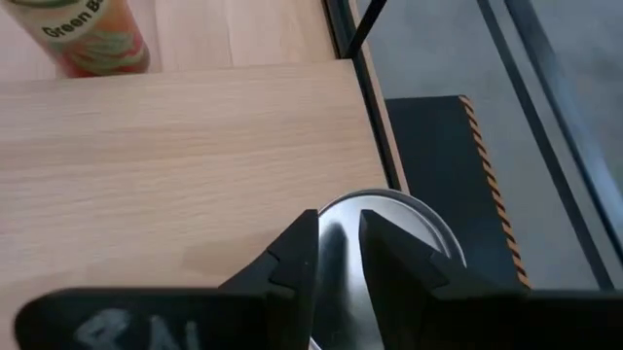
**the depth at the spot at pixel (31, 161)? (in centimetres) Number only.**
19.1

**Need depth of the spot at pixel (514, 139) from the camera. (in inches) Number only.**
53.5

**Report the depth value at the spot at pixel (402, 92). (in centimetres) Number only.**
133.3

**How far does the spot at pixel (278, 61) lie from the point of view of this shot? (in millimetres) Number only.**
295

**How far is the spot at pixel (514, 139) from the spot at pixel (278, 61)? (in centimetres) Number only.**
139.9

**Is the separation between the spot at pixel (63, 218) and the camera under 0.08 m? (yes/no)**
no

